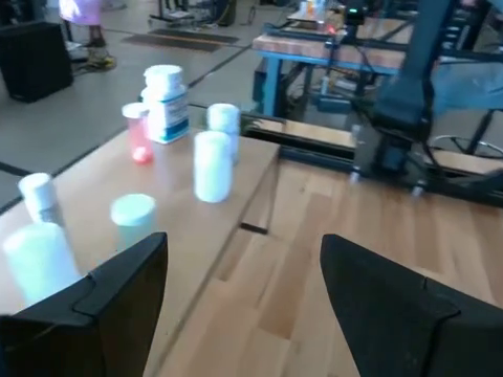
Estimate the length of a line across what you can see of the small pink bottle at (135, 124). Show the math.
Physical size: about 6.6 cm
Edges: (133, 102), (141, 163)
Size in pixels = sqrt((141 - 133)^2 + (163 - 102)^2) = 62 px
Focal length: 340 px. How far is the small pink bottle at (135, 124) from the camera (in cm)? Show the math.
Distance from the camera = focal length * physical size / size in pixels = 340 * 6.6 / 62 = 36.2 cm
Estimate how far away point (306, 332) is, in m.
0.38
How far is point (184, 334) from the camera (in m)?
0.37
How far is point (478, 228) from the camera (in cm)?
52.7
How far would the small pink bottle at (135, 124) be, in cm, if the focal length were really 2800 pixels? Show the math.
Distance from the camera = focal length * physical size / size in pixels = 2800 * 6.6 / 62 = 298.1 cm
